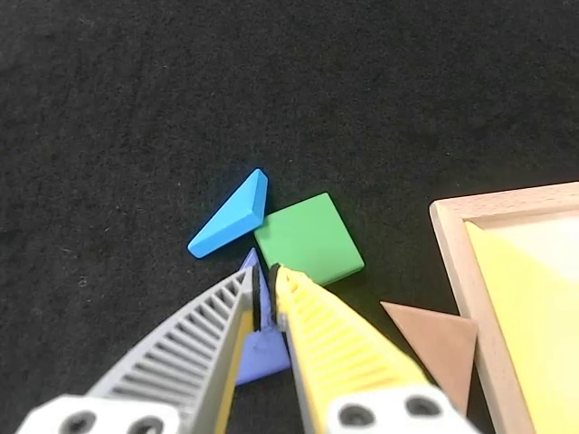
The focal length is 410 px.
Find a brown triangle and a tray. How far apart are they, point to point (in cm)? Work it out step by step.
Brown triangle: pixel (438, 337), depth ≈ 15.6 cm
Tray: pixel (459, 259), depth ≈ 16.9 cm
Gap across the image ≈ 3.1 cm
Depth gap = 16.9 - 15.6 = 1.3 cm
Total distance = √(gap across the image² + depth gap²) = √(3.1² + 1.3²) = 3.4 cm
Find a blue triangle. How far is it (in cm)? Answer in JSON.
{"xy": [230, 217], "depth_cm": 16.5}
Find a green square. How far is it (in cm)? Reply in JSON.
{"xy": [310, 240], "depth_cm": 16.7}
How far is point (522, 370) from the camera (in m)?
0.154
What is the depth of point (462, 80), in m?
0.212
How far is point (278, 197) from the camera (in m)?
0.186
